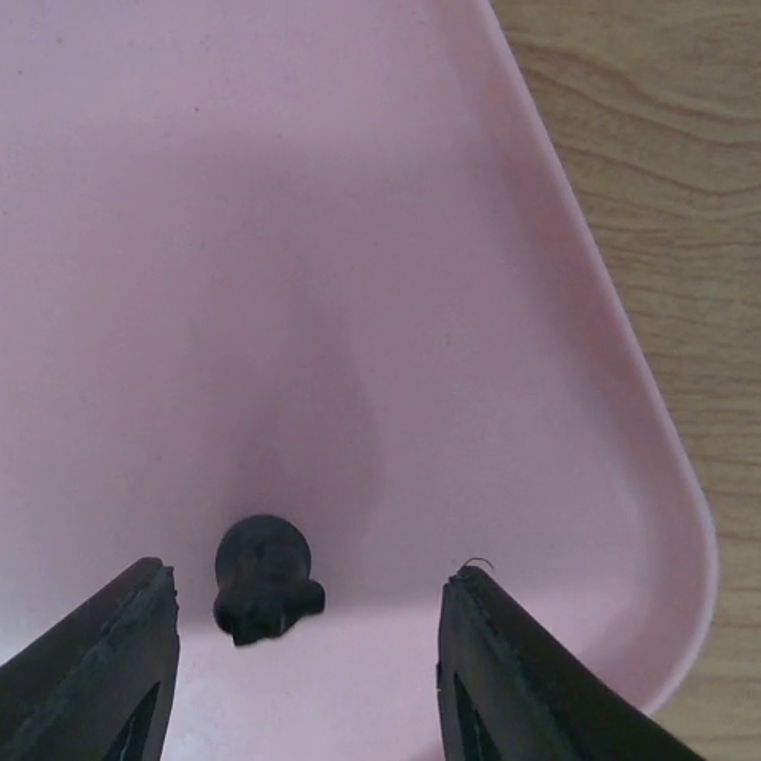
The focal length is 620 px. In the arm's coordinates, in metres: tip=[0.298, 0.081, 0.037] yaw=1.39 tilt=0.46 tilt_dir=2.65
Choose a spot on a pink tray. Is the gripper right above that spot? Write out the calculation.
Pink tray: at (246, 254)
Spot straight below the gripper: (314, 597)
Offset right in the image: about -0.010 m
Offset up in the image: about 0.057 m
Image right, in the arm's axes = (cos(yaw), sin(yaw)) = (cos(1.39), sin(1.39)) = (0.180, 0.984)
Image up, in the arm's axes = (-sin(yaw), cos(yaw)) = (-0.984, 0.180)
Move = offset right * image right + offset up * image up = -0.010 * (0.180, 0.984) + 0.057 * (-0.984, 0.180) = (-0.058, 0.000) m
Goal = tip + move = (0.298, 0.081) + (-0.058, 0.000) = (0.240, 0.081) m
Length of the move = sqrt((-0.058)^2 + 0.000^2) = 0.058 m
Lined up (within 0.02 m)? 0.058 >= 0.02, so no
